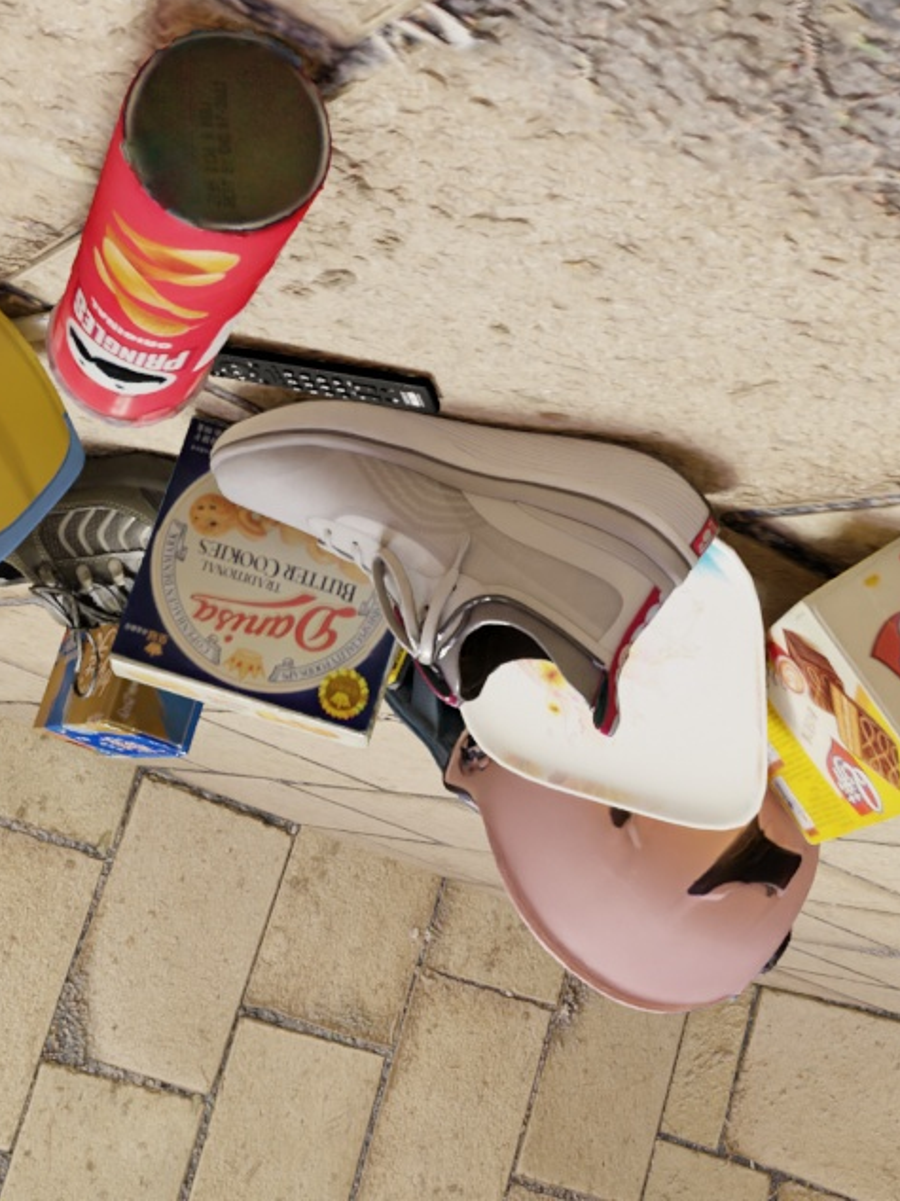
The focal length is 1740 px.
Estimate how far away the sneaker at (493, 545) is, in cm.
83.8
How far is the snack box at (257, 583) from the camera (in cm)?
93.3
